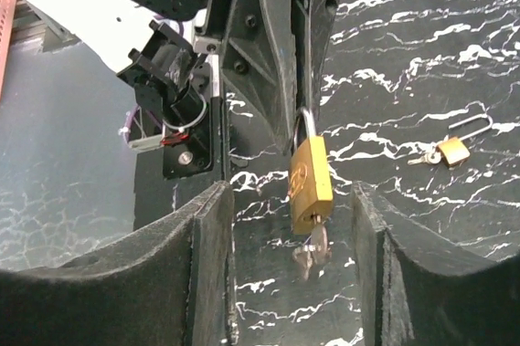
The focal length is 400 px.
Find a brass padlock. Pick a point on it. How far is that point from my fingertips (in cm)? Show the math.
Where the fingertips would meet: at (289, 189), depth ≈ 14.9 cm
Brass padlock: at (310, 184), depth ≈ 16.6 cm
Forward = object depth - fingertip depth = 16.6 - 14.9 = 1.7 cm
Right of the fingertips ≈ 0.8 cm
Down from the fingertips ≈ 0.0 cm
Straight-line distance = √(forward² + right² + down²) = √(1.7² + 0.8² + 0.0²) = 1.9 cm
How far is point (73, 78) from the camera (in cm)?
68.4
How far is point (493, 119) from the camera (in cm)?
48.5
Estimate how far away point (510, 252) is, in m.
0.400
